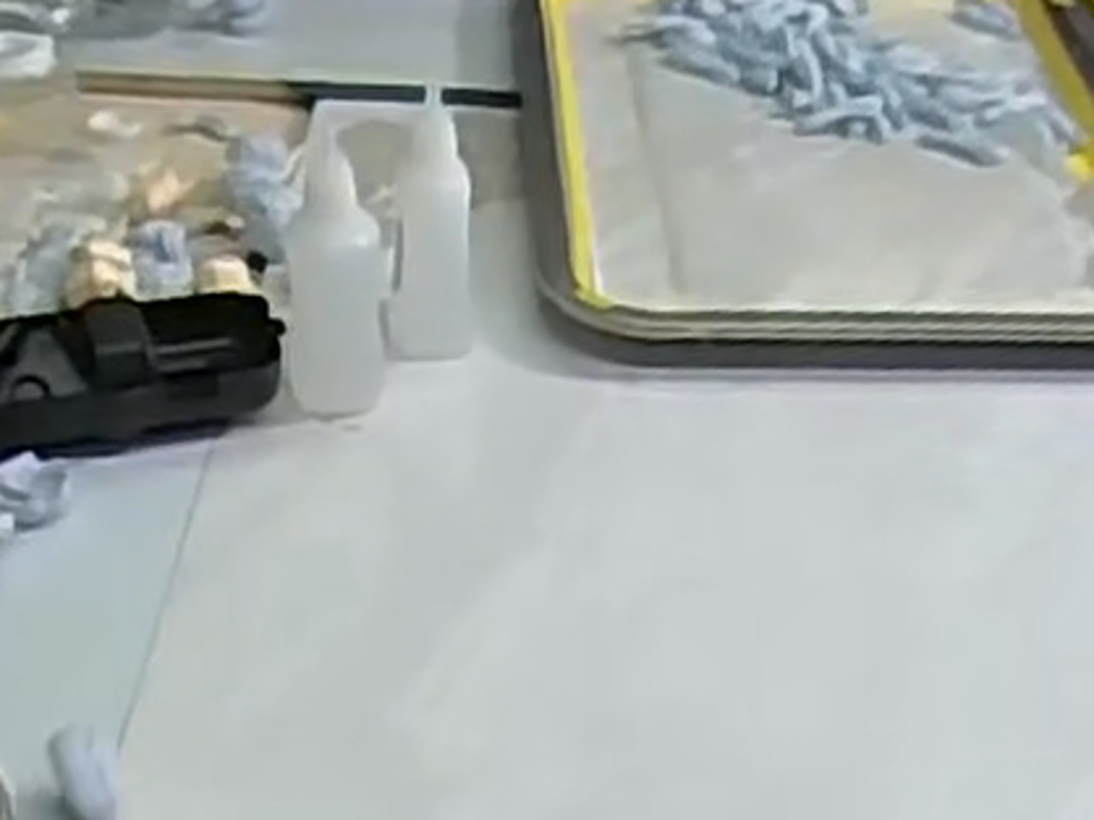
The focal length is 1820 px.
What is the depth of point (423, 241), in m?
0.606
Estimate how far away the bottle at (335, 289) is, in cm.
58.8
